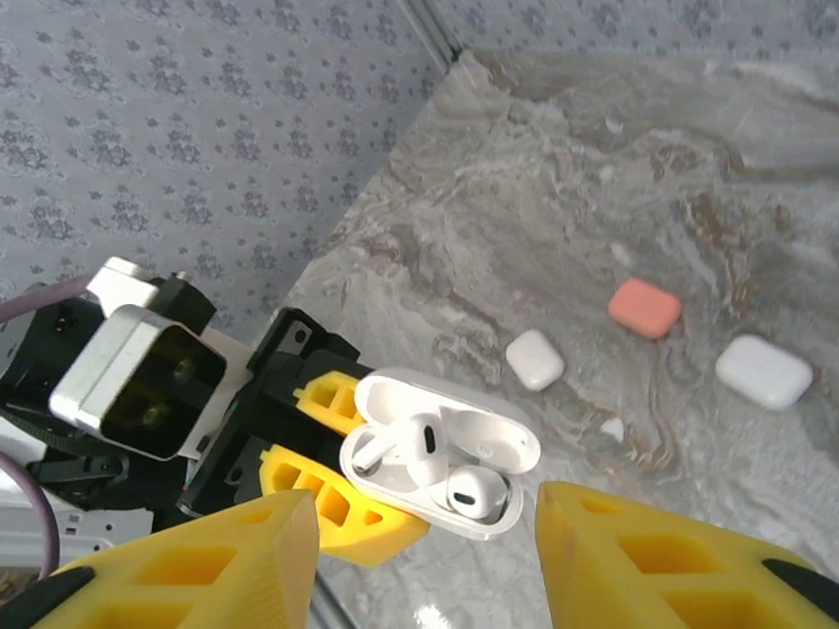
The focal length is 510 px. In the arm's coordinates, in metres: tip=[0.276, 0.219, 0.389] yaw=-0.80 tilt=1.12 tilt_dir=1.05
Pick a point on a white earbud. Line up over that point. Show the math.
White earbud: pixel (476, 492)
Going straight down, the gripper lands at: (688, 616)
Offset right in the image ~ -0.014 m
Offset up in the image ~ 0.016 m
Image right, in the arm's axes = (cos(yaw), sin(yaw)) = (cos(-0.80), sin(-0.80)) = (0.697, -0.717)
Image up, in the arm's axes = (-sin(yaw), cos(yaw)) = (0.717, 0.697)
Move = offset right * image right + offset up * image up = -0.014 * (0.697, -0.717) + 0.016 * (0.717, 0.697) = (0.002, 0.021) m
Goal = tip + move = (0.276, 0.219) + (0.002, 0.021) = (0.278, 0.240) m
Length of the move = sqrt(0.002**2 + 0.021**2) = 0.021 m
Lined up to begin with (within 0.02 m)? 0.021 >= 0.02, so no
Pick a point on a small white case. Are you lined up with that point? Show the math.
Small white case: pixel (488, 433)
Going straight down, the gripper lands at: (688, 616)
Offset right in the image ~ -0.009 m
Offset up in the image ~ 0.032 m
Image right, in the arm's axes = (cos(yaw), sin(yaw)) = (cos(-0.80), sin(-0.80)) = (0.697, -0.717)
Image up, in the arm's axes = (-sin(yaw), cos(yaw)) = (0.717, 0.697)
Move = offset right * image right + offset up * image up = -0.009 * (0.697, -0.717) + 0.032 * (0.717, 0.697) = (0.017, 0.029) m
Goal = tip + move = (0.276, 0.219) + (0.017, 0.029) = (0.293, 0.248) m
Length of the move = sqrt(0.017**2 + 0.029**2) = 0.034 m
Lined up (within 0.02 m)? 0.034 >= 0.02, so no
